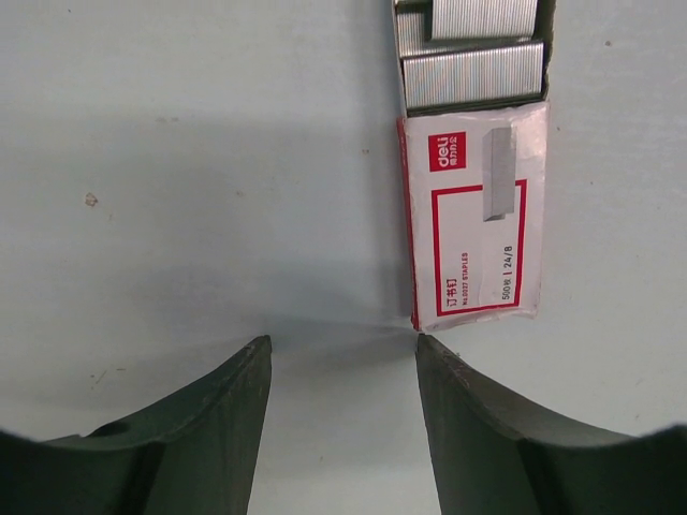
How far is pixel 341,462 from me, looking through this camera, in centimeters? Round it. 18 cm
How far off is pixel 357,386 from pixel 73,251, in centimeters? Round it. 11 cm
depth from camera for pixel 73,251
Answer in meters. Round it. 0.14 m
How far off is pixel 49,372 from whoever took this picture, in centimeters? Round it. 16 cm
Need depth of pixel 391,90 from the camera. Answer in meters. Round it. 0.12 m
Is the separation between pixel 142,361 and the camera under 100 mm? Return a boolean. false
